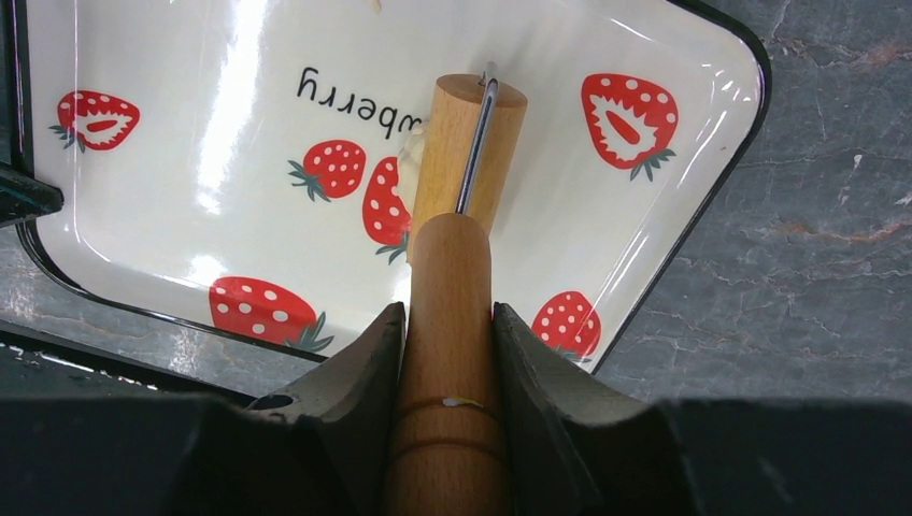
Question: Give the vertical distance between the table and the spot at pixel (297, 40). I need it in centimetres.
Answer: 0.0 centimeters

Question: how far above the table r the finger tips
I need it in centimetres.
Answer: 13.3 centimeters

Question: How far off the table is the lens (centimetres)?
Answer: 25.6 centimeters

